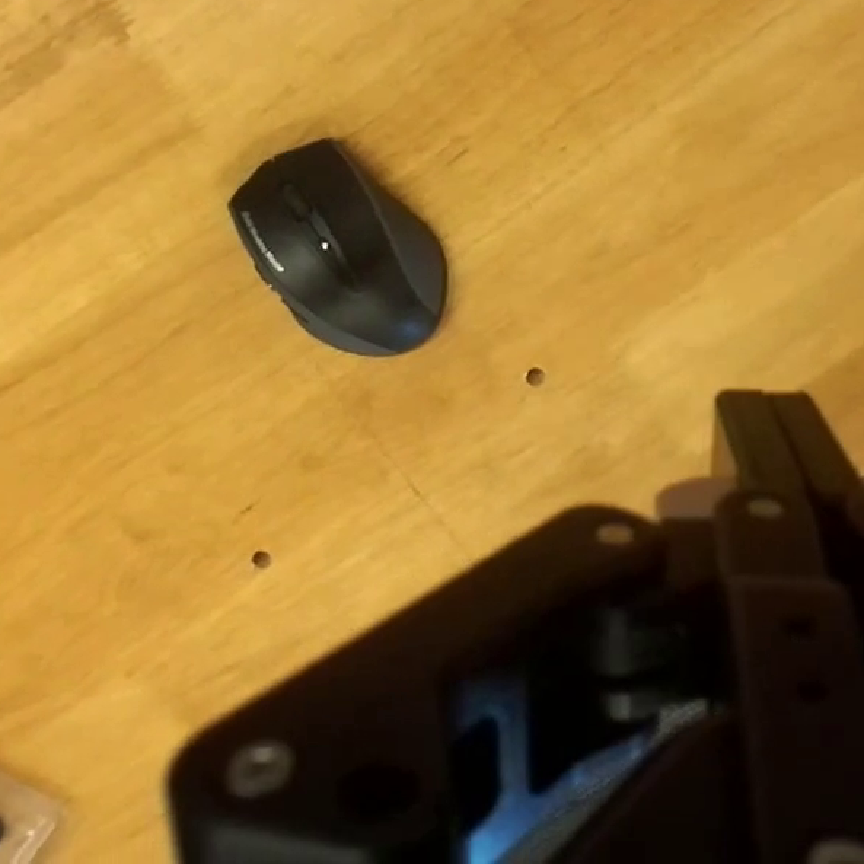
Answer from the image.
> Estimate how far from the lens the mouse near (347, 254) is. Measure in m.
About 0.452 m
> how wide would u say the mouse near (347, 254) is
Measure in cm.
About 6.6 cm
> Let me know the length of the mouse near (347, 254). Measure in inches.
About 4.0 in
